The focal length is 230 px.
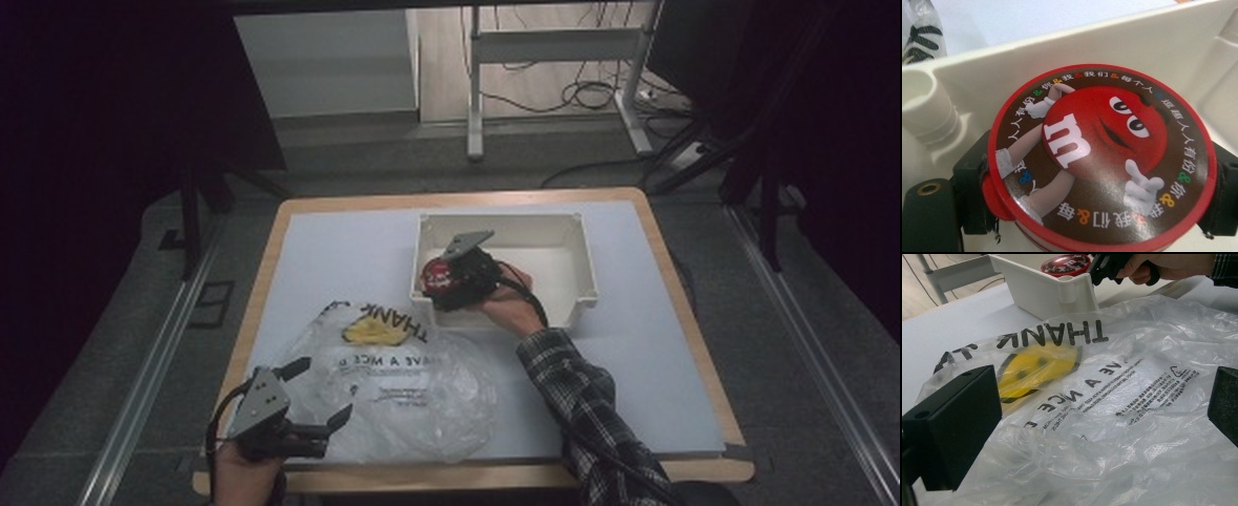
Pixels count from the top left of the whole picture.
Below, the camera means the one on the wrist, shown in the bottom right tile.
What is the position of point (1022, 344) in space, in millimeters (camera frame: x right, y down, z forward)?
(-48, -36, 236)

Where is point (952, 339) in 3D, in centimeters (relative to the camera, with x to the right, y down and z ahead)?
(-16.7, -5.8, 34.1)

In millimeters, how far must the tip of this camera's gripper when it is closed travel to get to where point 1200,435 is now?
67

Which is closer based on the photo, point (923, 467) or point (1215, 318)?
point (923, 467)

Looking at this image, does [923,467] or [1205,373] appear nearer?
[923,467]

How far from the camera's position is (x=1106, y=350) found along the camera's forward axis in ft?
0.87

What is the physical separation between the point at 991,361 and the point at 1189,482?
0.648 ft

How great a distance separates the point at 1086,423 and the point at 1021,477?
7.2 cm

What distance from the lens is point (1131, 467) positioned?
0.12m

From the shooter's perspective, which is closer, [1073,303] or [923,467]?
[923,467]

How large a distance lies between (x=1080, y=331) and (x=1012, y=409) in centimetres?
11.4

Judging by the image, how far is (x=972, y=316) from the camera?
0.39 meters

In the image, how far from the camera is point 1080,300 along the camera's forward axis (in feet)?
0.87

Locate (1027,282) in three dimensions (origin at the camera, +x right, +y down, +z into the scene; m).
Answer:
(-0.056, -0.129, 0.308)

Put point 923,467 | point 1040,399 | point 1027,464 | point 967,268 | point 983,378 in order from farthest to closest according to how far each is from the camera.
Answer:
point 967,268, point 1040,399, point 1027,464, point 983,378, point 923,467

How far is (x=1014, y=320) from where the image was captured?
360mm

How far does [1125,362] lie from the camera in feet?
0.83

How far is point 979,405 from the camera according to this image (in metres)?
0.09

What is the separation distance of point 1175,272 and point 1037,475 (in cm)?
31.9

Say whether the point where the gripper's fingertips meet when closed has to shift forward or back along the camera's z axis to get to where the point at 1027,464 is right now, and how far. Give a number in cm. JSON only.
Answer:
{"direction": "forward", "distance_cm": 2.6}

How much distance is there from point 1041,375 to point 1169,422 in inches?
5.36

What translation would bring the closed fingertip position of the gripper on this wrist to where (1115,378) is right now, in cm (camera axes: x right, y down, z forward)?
(2.9, -0.4, 12.8)

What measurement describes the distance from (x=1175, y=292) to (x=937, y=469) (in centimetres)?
41.0

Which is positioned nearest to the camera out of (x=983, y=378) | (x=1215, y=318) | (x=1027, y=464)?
(x=983, y=378)

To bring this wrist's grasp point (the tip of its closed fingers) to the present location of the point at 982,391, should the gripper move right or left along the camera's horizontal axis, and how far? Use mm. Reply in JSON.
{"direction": "left", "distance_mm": 51}

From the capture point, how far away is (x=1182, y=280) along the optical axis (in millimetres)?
402

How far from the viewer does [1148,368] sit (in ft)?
0.79
